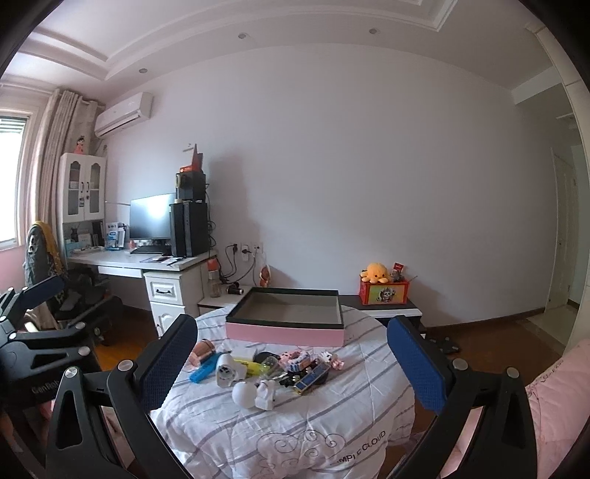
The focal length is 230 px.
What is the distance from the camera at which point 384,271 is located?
54.86 inches

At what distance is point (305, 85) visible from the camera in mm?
1434

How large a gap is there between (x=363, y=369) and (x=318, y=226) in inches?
50.07

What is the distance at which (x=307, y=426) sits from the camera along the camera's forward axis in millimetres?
254

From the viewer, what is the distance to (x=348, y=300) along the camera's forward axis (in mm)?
1516

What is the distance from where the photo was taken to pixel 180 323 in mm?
91

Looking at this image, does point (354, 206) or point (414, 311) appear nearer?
point (414, 311)

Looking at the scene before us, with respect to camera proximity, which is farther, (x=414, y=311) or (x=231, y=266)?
(x=231, y=266)

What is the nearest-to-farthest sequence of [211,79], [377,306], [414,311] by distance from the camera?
[414,311] → [377,306] → [211,79]

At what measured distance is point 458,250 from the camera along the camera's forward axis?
1.47 metres

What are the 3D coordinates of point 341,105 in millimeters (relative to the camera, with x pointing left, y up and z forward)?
(-390, 1115, 1433)

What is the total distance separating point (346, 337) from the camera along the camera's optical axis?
514mm

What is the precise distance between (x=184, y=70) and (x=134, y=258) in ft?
5.99

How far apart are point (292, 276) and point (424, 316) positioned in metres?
1.14

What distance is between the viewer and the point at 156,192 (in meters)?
1.70

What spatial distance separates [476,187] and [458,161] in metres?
0.28

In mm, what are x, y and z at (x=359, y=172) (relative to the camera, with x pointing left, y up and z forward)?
(-494, 567, 1499)

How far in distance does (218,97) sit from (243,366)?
6.484ft

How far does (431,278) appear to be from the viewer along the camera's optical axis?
1536 mm

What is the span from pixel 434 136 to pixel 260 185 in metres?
1.45

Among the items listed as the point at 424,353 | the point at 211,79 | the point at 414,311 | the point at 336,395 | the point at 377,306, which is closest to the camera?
the point at 424,353

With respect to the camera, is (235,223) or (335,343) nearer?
(335,343)

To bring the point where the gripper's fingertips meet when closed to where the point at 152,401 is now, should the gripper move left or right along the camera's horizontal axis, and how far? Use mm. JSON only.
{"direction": "left", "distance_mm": 52}

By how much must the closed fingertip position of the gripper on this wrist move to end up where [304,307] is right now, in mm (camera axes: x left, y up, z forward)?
(-41, -132, 552)

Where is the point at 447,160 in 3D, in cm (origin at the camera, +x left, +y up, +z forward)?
(-125.9, 73.7, 138.7)

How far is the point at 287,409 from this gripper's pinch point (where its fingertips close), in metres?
0.26

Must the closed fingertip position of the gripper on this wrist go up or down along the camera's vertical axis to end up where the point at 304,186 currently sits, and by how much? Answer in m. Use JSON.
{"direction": "up", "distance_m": 0.499}
